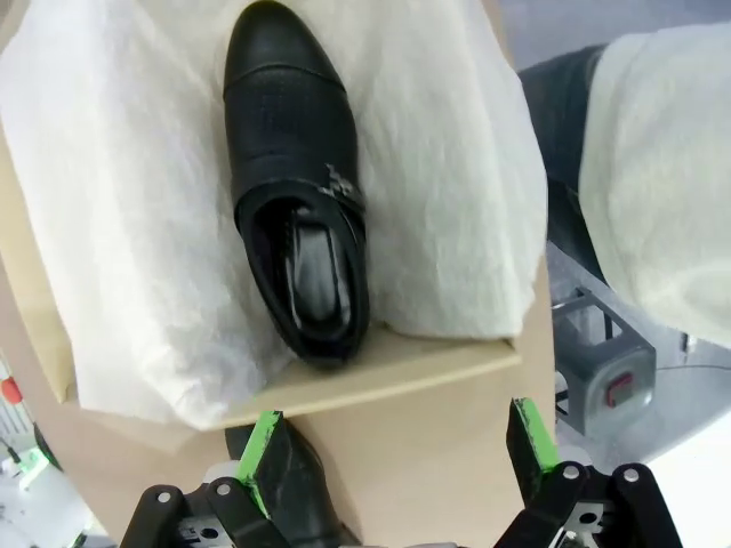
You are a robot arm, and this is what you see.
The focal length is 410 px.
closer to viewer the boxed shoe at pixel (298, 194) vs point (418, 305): boxed shoe at pixel (298, 194)
